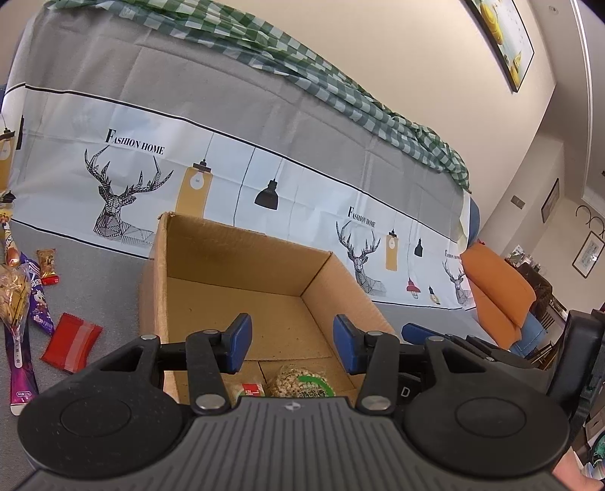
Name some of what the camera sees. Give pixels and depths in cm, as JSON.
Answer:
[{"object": "open box", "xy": [242, 272], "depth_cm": 41.7}, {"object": "grey cloth", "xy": [106, 272], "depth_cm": 34.0}]

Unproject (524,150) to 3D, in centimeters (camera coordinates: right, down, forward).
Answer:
(171.2, -76.5, 146.0)

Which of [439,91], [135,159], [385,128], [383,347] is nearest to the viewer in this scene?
[383,347]

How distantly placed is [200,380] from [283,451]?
0.032 metres

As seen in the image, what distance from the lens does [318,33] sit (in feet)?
2.081

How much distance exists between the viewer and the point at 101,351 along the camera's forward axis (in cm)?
24.8

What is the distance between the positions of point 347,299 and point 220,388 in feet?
1.222

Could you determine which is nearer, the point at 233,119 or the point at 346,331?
the point at 346,331

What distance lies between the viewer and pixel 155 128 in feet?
1.517

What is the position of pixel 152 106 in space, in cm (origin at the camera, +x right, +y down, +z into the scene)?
(-27.8, -28.6, 44.5)

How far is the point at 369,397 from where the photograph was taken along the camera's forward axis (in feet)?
0.203

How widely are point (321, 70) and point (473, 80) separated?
92.1 centimetres

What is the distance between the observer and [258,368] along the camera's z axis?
328 millimetres

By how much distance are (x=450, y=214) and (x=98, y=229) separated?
1243 mm

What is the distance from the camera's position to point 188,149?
0.511m

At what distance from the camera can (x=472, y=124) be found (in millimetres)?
1084

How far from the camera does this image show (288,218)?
663mm

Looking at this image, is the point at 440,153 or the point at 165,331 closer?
the point at 165,331
